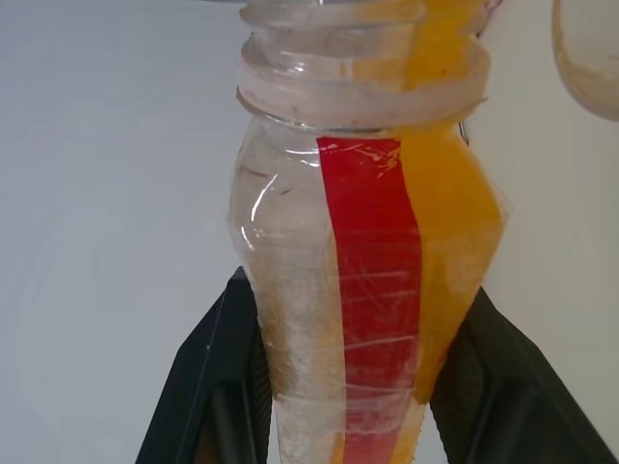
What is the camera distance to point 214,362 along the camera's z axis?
62mm

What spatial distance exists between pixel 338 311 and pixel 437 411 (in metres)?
0.036

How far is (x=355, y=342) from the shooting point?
0.063 meters

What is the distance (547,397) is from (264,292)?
4.8 centimetres

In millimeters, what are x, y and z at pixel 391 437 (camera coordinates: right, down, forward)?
(16, 41, 77)

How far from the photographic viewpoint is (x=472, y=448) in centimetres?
6.5

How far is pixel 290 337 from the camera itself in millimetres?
66

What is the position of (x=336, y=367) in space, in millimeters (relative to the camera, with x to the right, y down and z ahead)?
(5, 24, 67)

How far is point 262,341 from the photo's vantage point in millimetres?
70

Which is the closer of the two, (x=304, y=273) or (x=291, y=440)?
(x=304, y=273)

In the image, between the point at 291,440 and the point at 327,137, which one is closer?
the point at 327,137

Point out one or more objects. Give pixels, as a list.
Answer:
- bottle (371, 253)
- wine glass (590, 53)

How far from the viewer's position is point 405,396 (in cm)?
7.0

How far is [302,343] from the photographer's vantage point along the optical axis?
66 mm

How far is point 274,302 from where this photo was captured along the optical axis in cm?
6.4

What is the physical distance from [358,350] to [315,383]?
0.48 inches

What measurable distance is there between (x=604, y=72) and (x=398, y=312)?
0.334 metres
